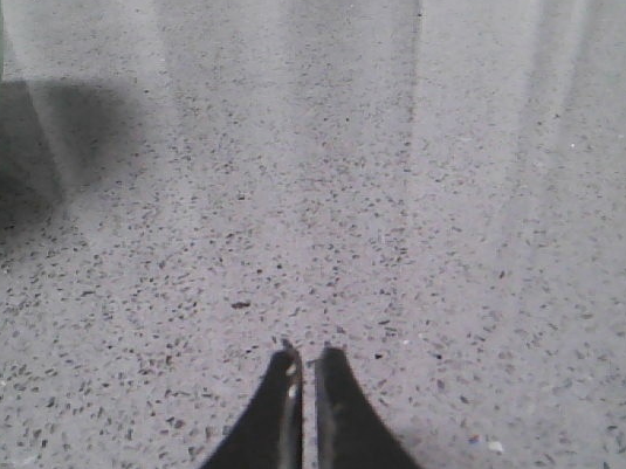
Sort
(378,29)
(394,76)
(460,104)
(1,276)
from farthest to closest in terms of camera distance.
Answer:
(378,29) → (394,76) → (460,104) → (1,276)

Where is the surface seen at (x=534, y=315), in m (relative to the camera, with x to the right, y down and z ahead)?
(0.069, 0.025, 0.182)

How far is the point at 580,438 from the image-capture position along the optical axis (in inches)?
5.75

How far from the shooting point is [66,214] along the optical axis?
238 mm

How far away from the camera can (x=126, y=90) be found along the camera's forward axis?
34.0cm

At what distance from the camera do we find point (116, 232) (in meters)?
0.226

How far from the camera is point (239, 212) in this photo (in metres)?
0.234

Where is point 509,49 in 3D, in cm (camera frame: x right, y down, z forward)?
(12.3, -11.6, 36.4)

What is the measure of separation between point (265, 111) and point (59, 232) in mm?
129

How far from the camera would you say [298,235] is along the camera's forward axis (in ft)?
0.722

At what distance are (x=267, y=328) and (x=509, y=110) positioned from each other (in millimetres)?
188

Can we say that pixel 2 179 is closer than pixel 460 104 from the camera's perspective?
Yes

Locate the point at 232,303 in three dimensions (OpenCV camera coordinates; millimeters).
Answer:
(-27, 23, 191)

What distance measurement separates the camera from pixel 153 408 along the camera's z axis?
0.159 metres

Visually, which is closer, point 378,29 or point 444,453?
point 444,453

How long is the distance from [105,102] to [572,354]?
0.904 ft

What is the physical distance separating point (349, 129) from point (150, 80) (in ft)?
0.462

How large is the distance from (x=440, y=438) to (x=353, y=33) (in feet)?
1.055

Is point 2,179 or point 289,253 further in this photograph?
point 2,179

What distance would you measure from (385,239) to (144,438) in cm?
11.0

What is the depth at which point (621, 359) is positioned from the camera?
166 millimetres

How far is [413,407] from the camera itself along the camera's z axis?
0.509ft

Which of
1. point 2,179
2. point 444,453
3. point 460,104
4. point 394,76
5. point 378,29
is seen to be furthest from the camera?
point 378,29
